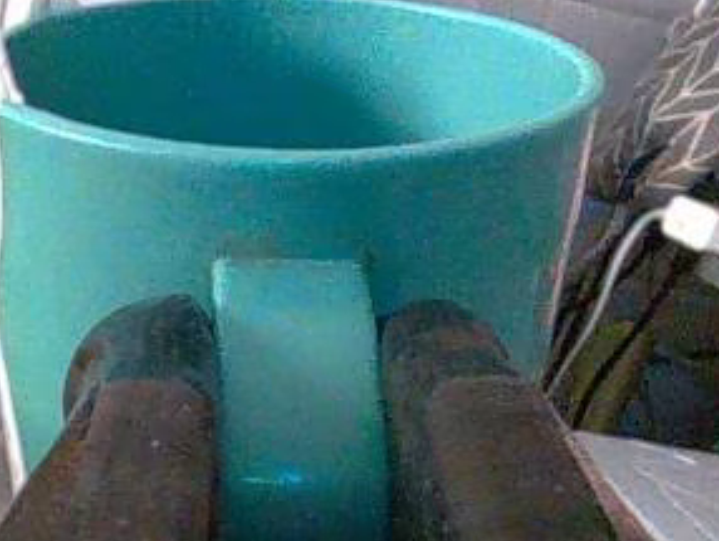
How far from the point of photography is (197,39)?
0.554ft

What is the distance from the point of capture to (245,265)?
0.316 ft

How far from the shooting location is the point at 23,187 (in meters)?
0.106

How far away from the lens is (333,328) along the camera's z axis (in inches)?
3.55

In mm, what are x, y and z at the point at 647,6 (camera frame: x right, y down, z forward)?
(244, -228, 945)

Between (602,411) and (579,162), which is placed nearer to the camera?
(579,162)

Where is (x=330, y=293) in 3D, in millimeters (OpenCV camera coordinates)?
(-3, 2, 94)

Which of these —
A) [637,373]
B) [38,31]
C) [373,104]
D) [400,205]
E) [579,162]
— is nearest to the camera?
[400,205]

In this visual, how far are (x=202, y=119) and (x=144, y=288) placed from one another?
7.8 centimetres

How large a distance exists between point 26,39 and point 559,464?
0.349 feet

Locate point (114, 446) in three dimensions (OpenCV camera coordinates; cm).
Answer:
(-1.7, 1.2, 6.8)

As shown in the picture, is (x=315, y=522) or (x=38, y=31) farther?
(x=38, y=31)

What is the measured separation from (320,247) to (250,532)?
0.100ft

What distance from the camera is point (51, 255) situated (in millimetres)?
107

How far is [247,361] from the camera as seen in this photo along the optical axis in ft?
0.284

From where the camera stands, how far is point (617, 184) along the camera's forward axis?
32.37 inches

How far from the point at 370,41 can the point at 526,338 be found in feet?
0.221

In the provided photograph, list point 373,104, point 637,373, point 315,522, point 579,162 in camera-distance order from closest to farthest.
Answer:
point 315,522
point 579,162
point 373,104
point 637,373

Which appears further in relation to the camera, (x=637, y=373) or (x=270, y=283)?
(x=637, y=373)

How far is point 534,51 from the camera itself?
155 millimetres

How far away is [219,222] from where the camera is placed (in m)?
0.097
